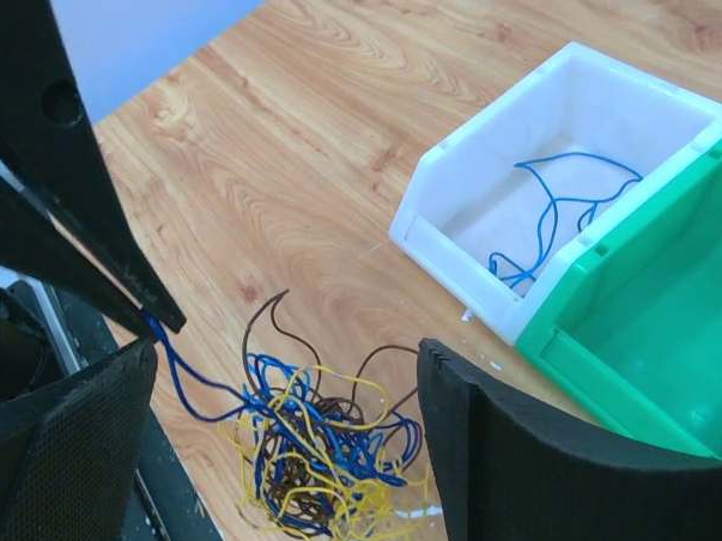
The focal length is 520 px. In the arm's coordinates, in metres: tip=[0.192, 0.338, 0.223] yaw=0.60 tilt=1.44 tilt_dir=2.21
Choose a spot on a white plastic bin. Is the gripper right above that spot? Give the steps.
White plastic bin: pixel (589, 107)
Going straight down, the gripper lands at: (387, 489)
Gap right in the picture ~ 0.172 m
Gap up in the picture ~ 0.243 m
Picture right, in the arm's axes = (cos(yaw), sin(yaw)) = (cos(0.60), sin(0.60)) = (0.825, 0.565)
Picture up, in the arm's axes = (-sin(yaw), cos(yaw)) = (-0.565, 0.825)
Move = gap right * picture right + gap up * picture up = 0.172 * (0.825, 0.565) + 0.243 * (-0.565, 0.825) = (0.005, 0.298) m
New position = tip + move = (0.192, 0.338) + (0.005, 0.298) = (0.197, 0.636) m
Distance to move = sqrt(0.005**2 + 0.298**2) = 0.298 m
Lined up (within 0.02 m)? 0.298 >= 0.02, so no
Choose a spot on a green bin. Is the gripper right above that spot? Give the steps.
Green bin: pixel (669, 334)
Going straight down, the gripper lands at: (387, 489)
Gap right in the picture ~ 0.184 m
Gap up in the picture ~ 0.083 m
Picture right, in the arm's axes = (cos(yaw), sin(yaw)) = (cos(0.60), sin(0.60)) = (0.825, 0.565)
Picture up, in the arm's axes = (-sin(yaw), cos(yaw)) = (-0.565, 0.825)
Move = gap right * picture right + gap up * picture up = 0.184 * (0.825, 0.565) + 0.083 * (-0.565, 0.825) = (0.105, 0.172) m
New position = tip + move = (0.192, 0.338) + (0.105, 0.172) = (0.297, 0.510) m
Distance to move = sqrt(0.105**2 + 0.172**2) = 0.202 m
Lined up (within 0.02 m)? 0.202 >= 0.02, so no
